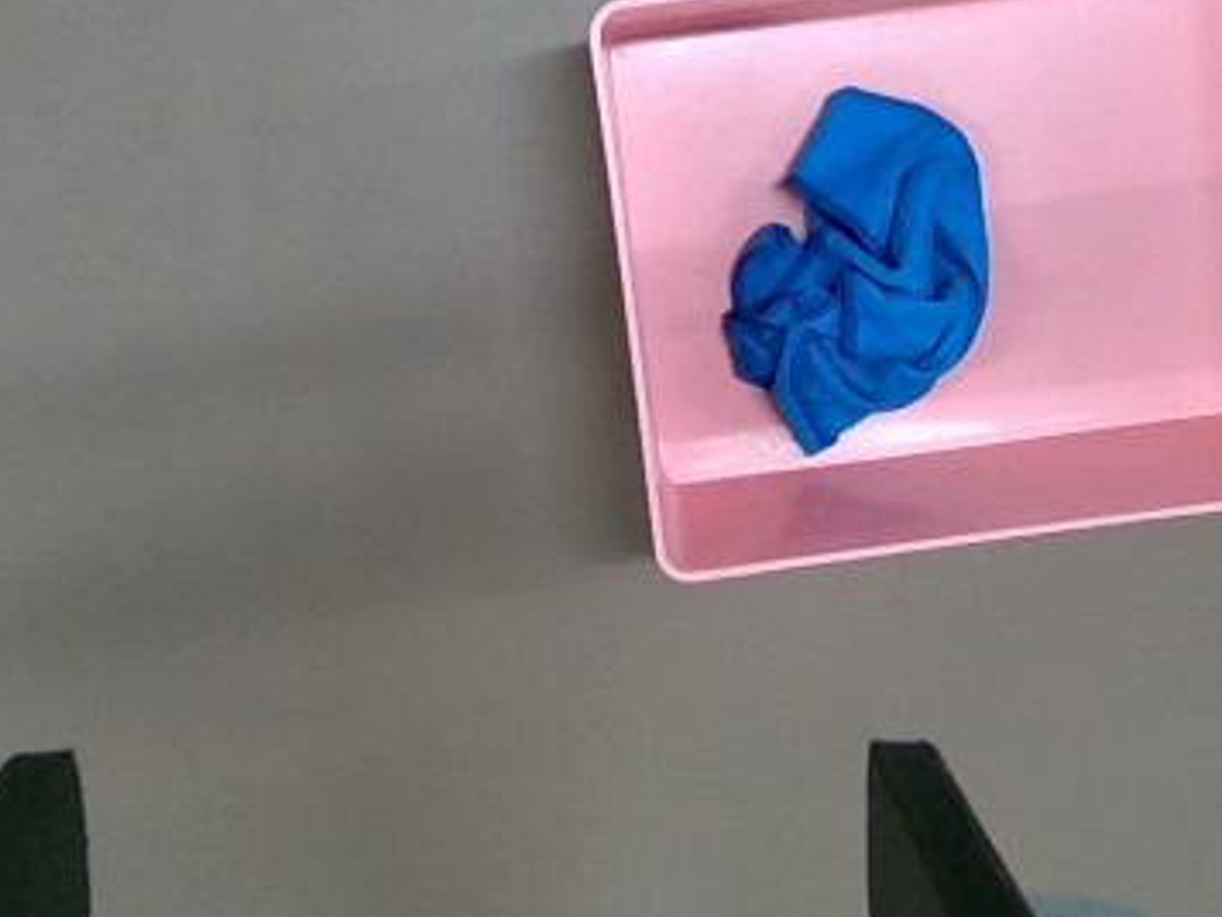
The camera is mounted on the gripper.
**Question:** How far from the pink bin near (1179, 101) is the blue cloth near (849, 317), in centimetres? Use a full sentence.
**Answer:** As the crow flies, the blue cloth near (849, 317) to the pink bin near (1179, 101) is 19.2cm.

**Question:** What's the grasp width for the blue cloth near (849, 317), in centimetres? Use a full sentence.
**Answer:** Edge to edge, the blue cloth near (849, 317) spans 10.5cm.

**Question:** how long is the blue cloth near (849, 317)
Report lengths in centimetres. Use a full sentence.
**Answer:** At its longest, the blue cloth near (849, 317) measures roughly 15.8cm.

